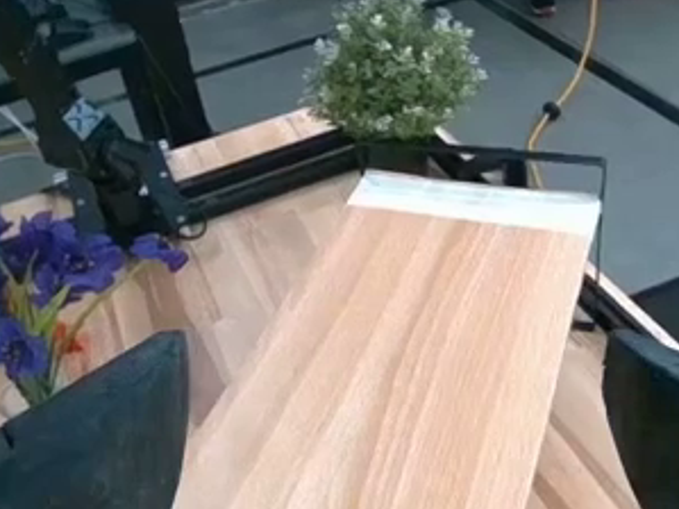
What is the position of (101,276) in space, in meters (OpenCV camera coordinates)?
(-0.123, 0.011, 0.378)

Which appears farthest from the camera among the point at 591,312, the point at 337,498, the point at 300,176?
the point at 300,176

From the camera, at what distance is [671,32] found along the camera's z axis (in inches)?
110.75

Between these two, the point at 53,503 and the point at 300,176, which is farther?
the point at 300,176

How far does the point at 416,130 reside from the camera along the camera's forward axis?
28.95 inches

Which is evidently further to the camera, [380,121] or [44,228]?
[380,121]

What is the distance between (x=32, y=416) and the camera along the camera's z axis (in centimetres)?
7.5

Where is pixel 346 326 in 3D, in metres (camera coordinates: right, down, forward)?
(0.005, 0.048, 0.495)

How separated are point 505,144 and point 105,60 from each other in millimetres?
1537

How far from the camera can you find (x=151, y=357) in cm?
9.4

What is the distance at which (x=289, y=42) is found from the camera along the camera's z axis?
313.1 centimetres

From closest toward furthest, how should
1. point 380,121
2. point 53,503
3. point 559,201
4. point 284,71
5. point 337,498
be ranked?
point 53,503, point 337,498, point 559,201, point 380,121, point 284,71

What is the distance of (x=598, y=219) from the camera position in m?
0.544

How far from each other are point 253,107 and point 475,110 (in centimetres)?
81.4

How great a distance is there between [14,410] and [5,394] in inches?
1.01

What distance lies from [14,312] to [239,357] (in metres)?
0.313

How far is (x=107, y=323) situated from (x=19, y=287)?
35.8cm

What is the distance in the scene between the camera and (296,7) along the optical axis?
3.410 meters

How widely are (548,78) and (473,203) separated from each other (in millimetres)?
2278

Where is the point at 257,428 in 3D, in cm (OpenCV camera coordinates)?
(-4.9, 10.3, 44.0)

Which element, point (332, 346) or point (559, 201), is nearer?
point (332, 346)

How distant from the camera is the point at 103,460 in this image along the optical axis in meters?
0.075

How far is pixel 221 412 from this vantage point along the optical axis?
17.85 inches
